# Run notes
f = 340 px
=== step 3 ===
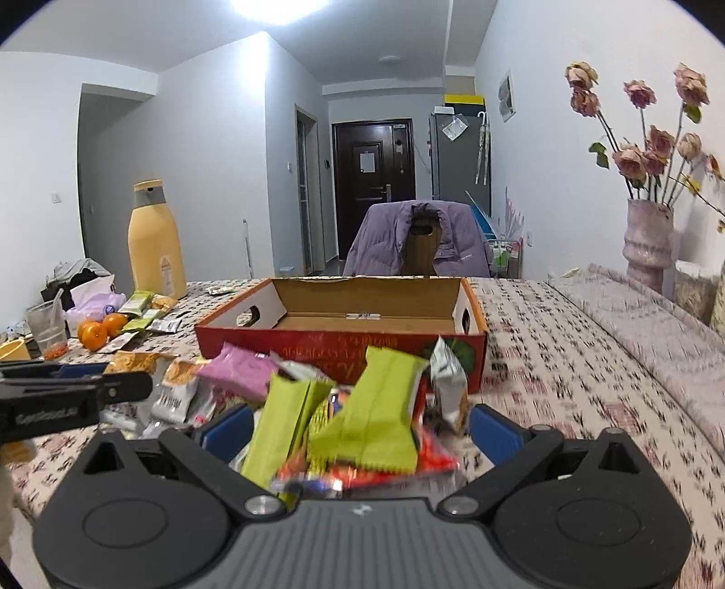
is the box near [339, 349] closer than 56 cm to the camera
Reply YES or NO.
YES

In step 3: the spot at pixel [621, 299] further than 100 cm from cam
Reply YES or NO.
NO

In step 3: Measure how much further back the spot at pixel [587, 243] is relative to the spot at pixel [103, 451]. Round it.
101 cm

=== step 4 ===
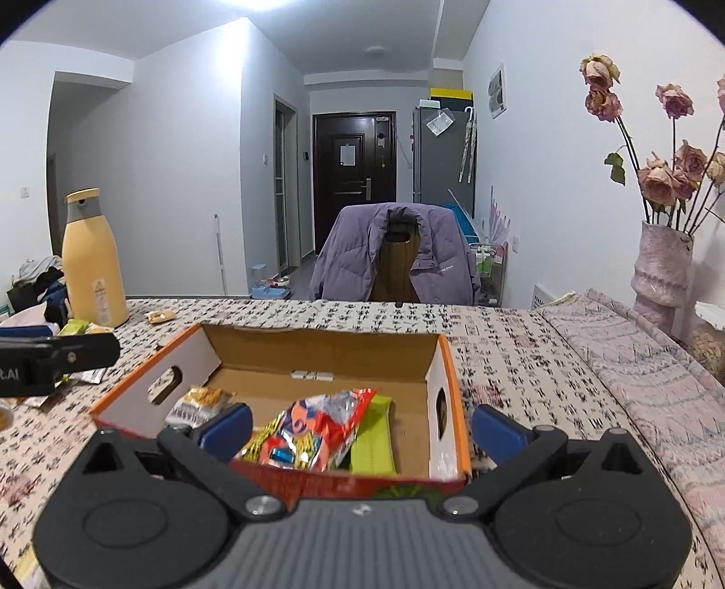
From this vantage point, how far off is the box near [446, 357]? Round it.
34 cm

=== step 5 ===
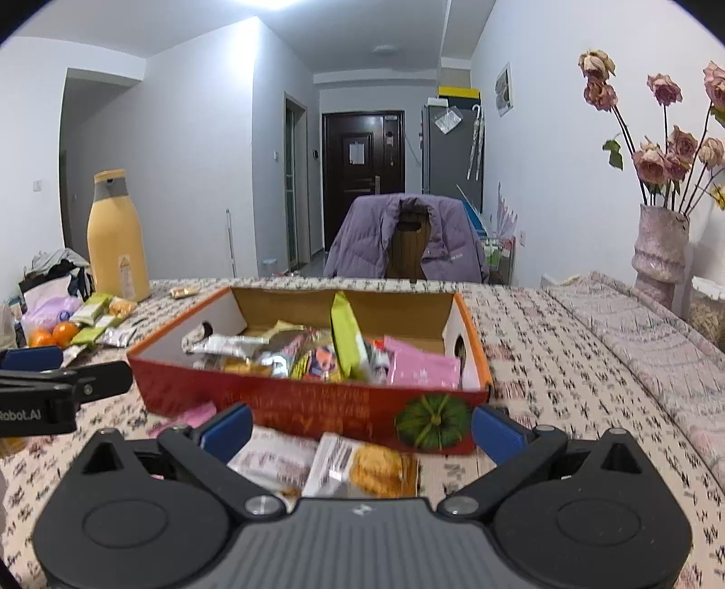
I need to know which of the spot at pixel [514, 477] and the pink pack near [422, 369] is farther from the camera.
the pink pack near [422, 369]

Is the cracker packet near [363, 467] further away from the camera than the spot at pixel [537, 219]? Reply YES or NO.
NO

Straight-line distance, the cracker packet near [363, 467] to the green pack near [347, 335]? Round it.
12 cm

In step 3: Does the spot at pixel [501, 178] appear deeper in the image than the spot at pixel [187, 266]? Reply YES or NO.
NO

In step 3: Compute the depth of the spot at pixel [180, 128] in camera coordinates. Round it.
253 cm

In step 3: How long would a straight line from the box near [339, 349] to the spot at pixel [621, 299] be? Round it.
61 cm

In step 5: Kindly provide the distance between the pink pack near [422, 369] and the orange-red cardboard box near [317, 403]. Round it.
9 cm

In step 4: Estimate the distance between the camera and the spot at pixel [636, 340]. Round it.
47 cm

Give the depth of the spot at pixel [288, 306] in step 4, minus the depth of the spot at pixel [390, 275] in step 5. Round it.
-61 cm

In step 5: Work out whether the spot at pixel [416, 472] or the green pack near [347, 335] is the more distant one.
the green pack near [347, 335]

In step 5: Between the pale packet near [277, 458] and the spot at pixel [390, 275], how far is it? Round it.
113 cm

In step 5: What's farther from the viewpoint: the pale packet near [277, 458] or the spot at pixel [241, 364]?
the spot at pixel [241, 364]

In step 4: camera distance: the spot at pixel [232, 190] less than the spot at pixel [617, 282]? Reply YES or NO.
NO

